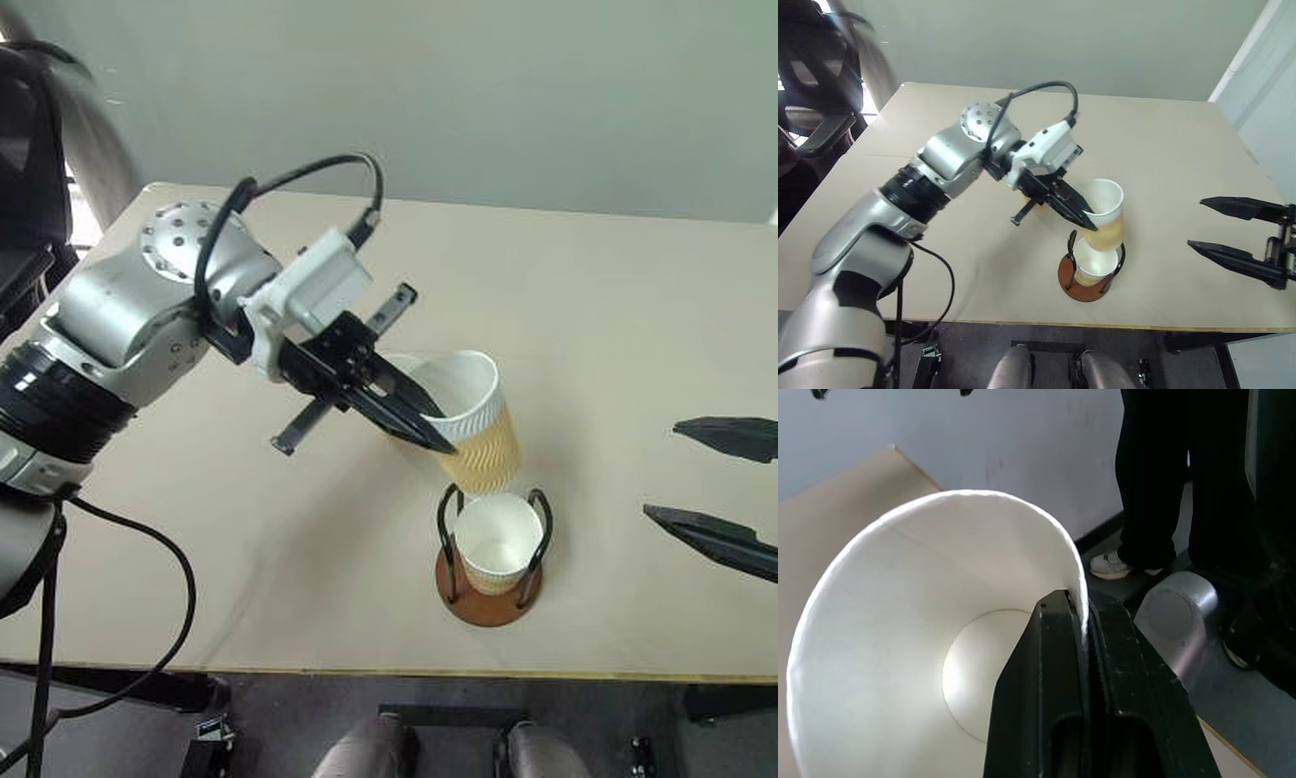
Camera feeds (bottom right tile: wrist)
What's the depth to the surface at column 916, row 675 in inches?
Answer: 5.2 inches
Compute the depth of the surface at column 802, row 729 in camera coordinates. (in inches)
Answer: 3.2 inches
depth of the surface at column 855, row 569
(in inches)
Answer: 3.6 inches
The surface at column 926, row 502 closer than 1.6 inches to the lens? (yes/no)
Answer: no
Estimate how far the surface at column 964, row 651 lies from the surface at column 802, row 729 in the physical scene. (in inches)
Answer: 2.7 inches
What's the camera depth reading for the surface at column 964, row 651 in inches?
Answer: 5.7 inches
